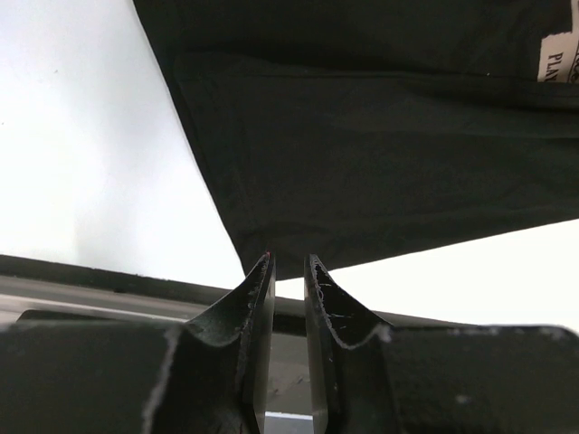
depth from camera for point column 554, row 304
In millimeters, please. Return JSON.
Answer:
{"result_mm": 313}
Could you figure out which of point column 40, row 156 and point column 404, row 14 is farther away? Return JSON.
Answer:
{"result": "point column 40, row 156"}
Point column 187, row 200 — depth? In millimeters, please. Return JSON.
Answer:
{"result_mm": 241}
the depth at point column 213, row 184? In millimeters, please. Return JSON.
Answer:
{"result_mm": 233}
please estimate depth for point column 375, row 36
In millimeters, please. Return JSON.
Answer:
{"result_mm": 189}
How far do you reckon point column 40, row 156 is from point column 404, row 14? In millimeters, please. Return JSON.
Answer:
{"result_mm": 231}
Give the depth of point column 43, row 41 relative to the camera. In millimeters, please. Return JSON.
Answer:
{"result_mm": 188}
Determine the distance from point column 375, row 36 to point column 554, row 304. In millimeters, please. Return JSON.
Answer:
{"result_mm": 288}
